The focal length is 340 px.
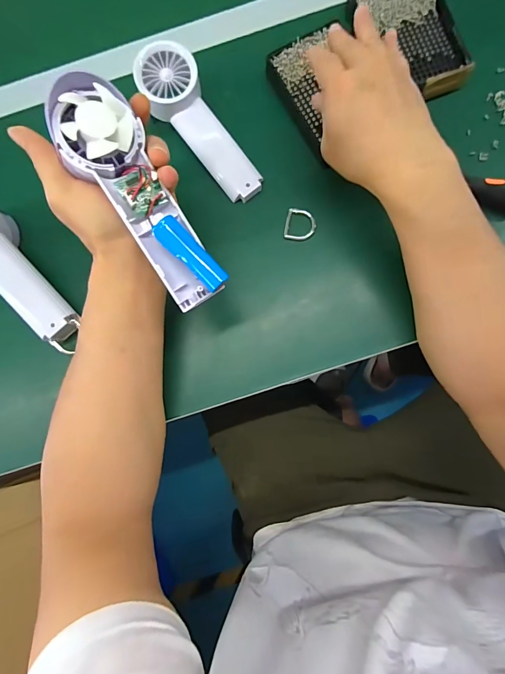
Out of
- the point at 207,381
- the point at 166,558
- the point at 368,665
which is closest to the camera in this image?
the point at 368,665

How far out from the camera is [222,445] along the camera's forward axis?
547mm

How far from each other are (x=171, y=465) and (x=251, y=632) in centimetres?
87.3

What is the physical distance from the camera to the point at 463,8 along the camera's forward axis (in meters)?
0.38

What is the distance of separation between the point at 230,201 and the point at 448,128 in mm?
253

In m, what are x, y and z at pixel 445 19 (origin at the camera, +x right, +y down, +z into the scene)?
(0.208, -0.342, 0.366)

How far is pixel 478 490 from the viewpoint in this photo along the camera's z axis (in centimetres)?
42.5

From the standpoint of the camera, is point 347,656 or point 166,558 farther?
point 166,558

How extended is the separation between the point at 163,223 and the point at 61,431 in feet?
0.63

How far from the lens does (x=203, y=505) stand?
110.7 centimetres

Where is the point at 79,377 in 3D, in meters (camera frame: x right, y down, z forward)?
(-0.146, 0.034, 0.286)

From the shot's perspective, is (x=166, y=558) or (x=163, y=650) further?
(x=166, y=558)

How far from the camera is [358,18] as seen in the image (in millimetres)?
321

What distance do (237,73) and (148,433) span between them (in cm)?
39.4

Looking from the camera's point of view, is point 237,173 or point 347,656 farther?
point 237,173

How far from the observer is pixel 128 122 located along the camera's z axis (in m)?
0.25

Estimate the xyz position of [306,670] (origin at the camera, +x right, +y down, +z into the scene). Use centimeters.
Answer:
(3.7, 22.6, 23.0)

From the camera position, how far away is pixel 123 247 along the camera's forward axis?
0.27m

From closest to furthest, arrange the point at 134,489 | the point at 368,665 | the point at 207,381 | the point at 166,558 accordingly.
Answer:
1. the point at 368,665
2. the point at 134,489
3. the point at 207,381
4. the point at 166,558

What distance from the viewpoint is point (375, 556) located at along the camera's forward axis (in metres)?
0.34

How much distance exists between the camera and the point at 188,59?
344 millimetres

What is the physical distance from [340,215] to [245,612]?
39.0 centimetres

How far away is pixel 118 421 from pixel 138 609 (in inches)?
5.20
